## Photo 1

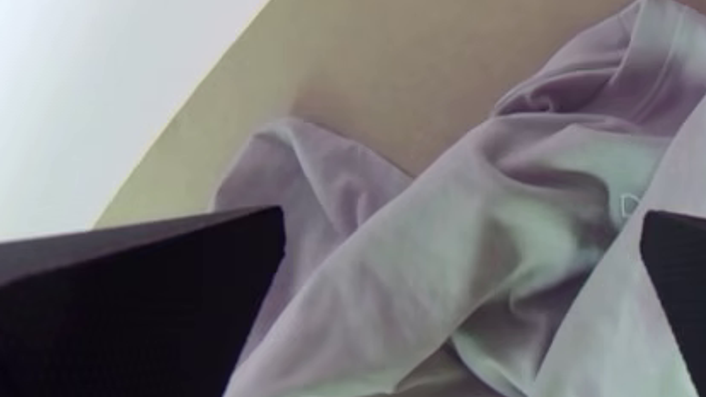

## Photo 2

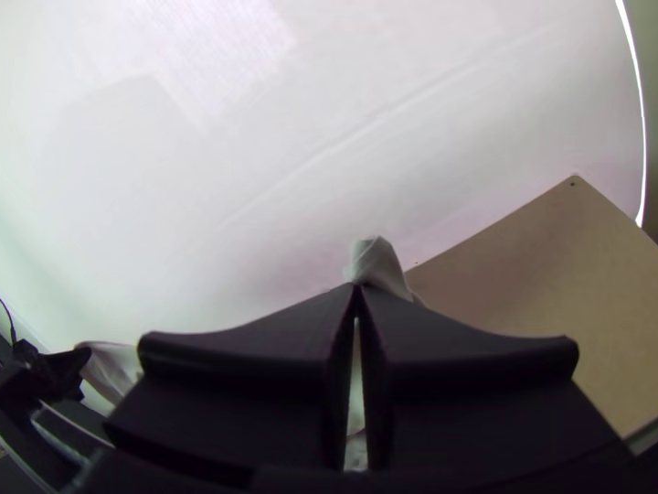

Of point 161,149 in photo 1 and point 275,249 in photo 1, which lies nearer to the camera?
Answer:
Going with point 275,249 in photo 1.
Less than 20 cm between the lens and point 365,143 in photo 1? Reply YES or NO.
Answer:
NO
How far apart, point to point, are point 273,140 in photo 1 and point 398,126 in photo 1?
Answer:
It comes to 10.0 cm.
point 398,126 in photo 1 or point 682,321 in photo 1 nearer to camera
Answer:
Point 682,321 in photo 1 is closer.
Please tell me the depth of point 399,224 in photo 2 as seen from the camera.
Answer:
The camera is 46.9 cm from point 399,224 in photo 2.
